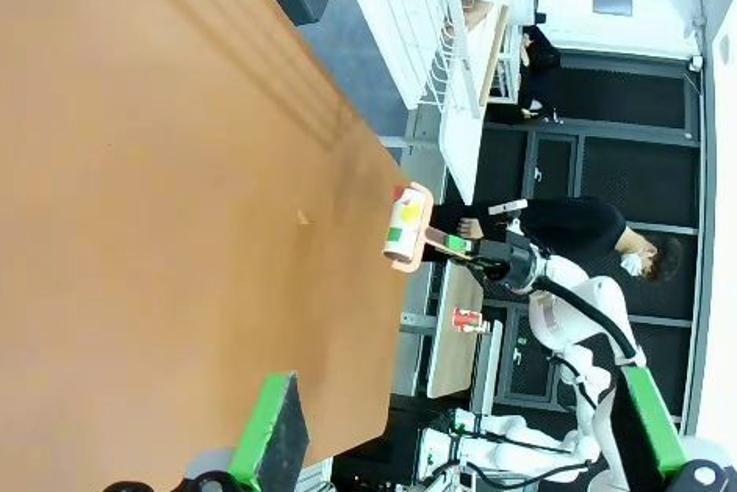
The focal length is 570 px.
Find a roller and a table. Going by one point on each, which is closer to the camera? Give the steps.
Roller: pixel (407, 229), depth ~ 82.1 cm
Table: pixel (125, 187), depth ~ 41.8 cm
Comparison: 41.8 < 82.1
Closer to the camera: table
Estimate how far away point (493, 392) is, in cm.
301.3
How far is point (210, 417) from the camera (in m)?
0.568
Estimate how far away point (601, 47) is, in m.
3.745
